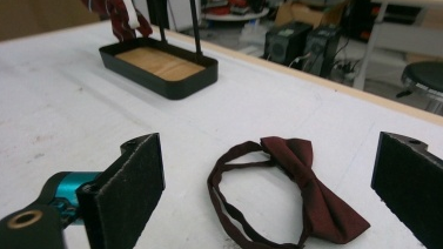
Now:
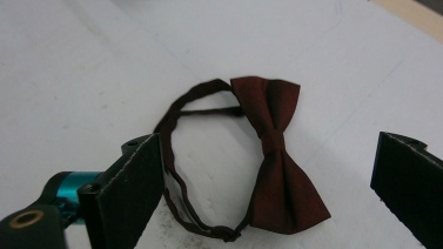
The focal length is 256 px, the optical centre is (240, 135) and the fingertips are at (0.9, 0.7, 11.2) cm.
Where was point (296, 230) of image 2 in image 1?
[347, 240]
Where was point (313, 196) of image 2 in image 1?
[351, 211]
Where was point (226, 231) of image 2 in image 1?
[290, 245]
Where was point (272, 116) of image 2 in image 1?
[299, 158]
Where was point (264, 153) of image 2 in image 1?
[300, 187]
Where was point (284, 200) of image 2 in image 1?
[330, 214]
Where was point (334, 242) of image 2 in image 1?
out of view
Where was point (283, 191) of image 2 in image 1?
[327, 207]
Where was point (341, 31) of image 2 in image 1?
[325, 109]
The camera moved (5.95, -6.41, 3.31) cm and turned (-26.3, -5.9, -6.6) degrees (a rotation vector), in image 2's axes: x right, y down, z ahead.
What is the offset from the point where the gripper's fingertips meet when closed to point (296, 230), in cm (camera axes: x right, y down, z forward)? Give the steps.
Same point in image 1: (347, 240)
Lens distortion: small
With the camera's turn undone = (347, 240) rotated by (26.3, 5.9, 6.6) degrees = (363, 131)
Disparity in y = 131 - 230 = -99 px
Pixels from centre = 131 - 135 = -4 px
Depth = (focal length · move down - pixels from centre · move ahead) / disparity = (256 · (-6.41) - (-4) · 3.31) / (-99) = (-1640.96 - (-13.24)) / (-99) = -1627.72 / (-99) = 16.4 cm
Right of the camera = (x - centre x) · depth / focal length = (296 - 240) · 16.4 / 256 = 3.6 cm
Down from the camera = (y - centre y) · depth / focal length = (230 - 135) · 16.4 / 256 = 6.1 cm
From the fingertips = (right, down, depth) - fingertips = (3.6, 6.1, 16.4) - (0.9, 0.7, 11.2) = (2.7, 5.4, 5.2) cm
Between the fingers? no
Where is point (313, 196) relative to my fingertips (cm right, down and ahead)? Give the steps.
Same point in image 1: (351, 211)
Lens distortion: small
With the camera's turn undone = (351, 211) rotated by (26.3, 5.9, 6.6) degrees = (376, 106)
Disparity in y = 106 - 196 = -90 px
Pixels from centre = 106 - 135 = -29 px
Depth = (focal length · move down - pixels from centre · move ahead) / disparity = (256 · (-6.41) - (-29) · 3.31) / (-90) = (-1640.96 - (-95.99)) / (-90) = -1544.97 / (-90) = 17.2 cm
Right of the camera = (x - centre x) · depth / focal length = (313 - 240) · 17.2 / 256 = 4.9 cm
Down from the camera = (y - centre y) · depth / focal length = (196 - 135) · 17.2 / 256 = 4.1 cm
From the fingertips = (right, down, depth) - fingertips = (4.9, 4.1, 17.2) - (0.9, 0.7, 11.2) = (4.0, 3.4, 6.0) cm
Between the fingers? no
